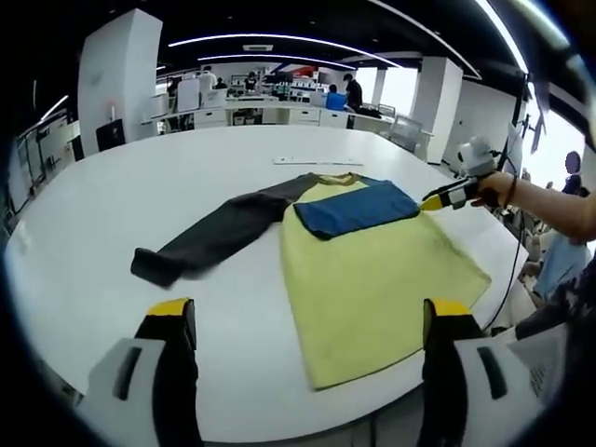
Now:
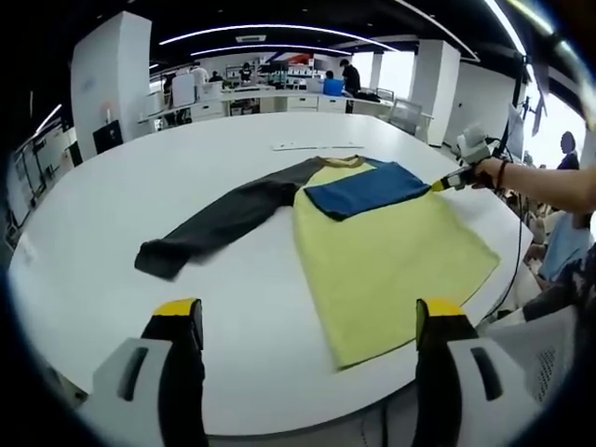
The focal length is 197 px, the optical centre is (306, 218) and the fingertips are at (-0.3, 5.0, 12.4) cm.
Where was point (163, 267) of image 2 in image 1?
[158, 275]
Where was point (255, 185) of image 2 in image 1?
[248, 199]
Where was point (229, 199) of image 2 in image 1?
[223, 212]
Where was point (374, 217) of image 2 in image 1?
[363, 237]
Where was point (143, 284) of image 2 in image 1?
[138, 288]
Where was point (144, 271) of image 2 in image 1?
[140, 276]
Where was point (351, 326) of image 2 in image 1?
[331, 347]
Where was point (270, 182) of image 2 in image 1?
[262, 197]
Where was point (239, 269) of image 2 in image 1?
[231, 285]
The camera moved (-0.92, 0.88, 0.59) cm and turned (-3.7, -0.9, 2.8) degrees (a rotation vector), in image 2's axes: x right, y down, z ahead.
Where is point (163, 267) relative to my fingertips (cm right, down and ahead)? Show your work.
Match in image 1: (158, 275)
Lens distortion: too large to triangulate
Estimated depth ≈ 21.1 cm
Right of the camera ≈ -19.8 cm
Down from the camera ≈ 6.7 cm
From the fingertips = (right, down, depth) - fingertips = (-19.8, 6.7, 21.1) - (-0.3, 5.0, 12.4) = (-19.5, 1.7, 8.7) cm
If I closed now, would that point be between the fingertips? no
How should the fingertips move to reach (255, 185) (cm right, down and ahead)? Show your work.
Match in image 1: (248, 199)
Lens distortion: small
Corrected for the turn = (248, 199) rotated by (3.7, 0.9, -2.8) degrees = (250, 189)
Parallax in x = 250 - 255 = -5 px, too small to triangulate
Estimated depth ≈ 34.5 cm
Right of the camera ≈ -9.3 cm
Down from the camera ≈ -6.0 cm
From the fingertips = (right, down, depth) - fingertips = (-9.3, -6.0, 34.5) - (-0.3, 5.0, 12.4) = (-9.0, -11.0, 22.1) cm
If I closed now, would that point be between the fingertips? no
